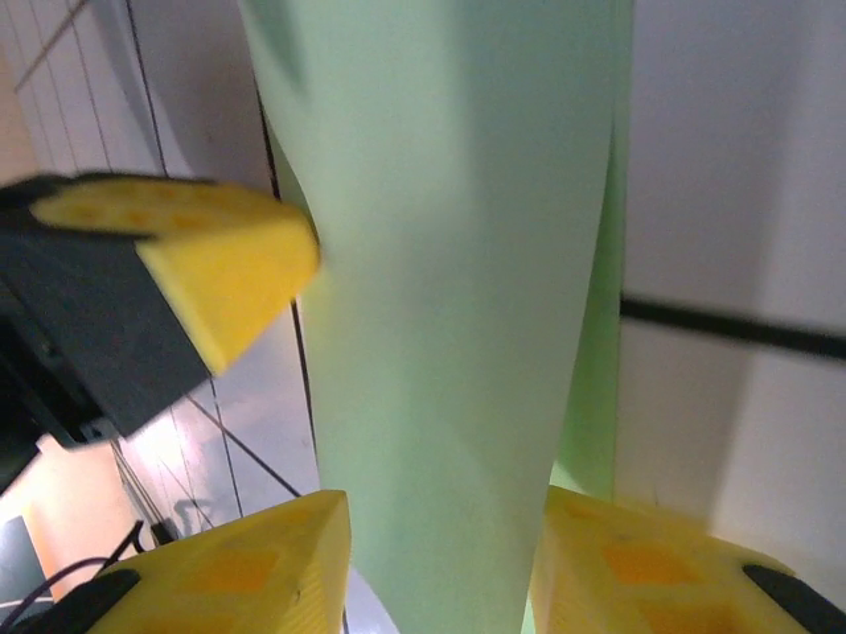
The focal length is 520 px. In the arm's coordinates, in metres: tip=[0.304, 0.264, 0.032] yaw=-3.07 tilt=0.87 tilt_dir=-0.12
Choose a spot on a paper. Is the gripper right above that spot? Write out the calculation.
Paper: at (450, 264)
Going straight down, the gripper lands at: (504, 474)
Offset right in the image ~ -0.014 m
Offset up in the image ~ 0.041 m
Image right, in the arm's axes = (cos(yaw), sin(yaw)) = (cos(-3.07), sin(-3.07)) = (-0.997, -0.072)
Image up, in the arm's axes = (-sin(yaw), cos(yaw)) = (0.072, -0.997)
Move = offset right * image right + offset up * image up = -0.014 * (-0.997, -0.072) + 0.041 * (0.072, -0.997) = (0.017, -0.040) m
Goal = tip + move = (0.304, 0.264) + (0.017, -0.040) = (0.321, 0.224) m
Length of the move = sqrt(0.017**2 + (-0.040)**2) = 0.043 m
Lined up (within 0.02 m)? 0.043 >= 0.02, so no
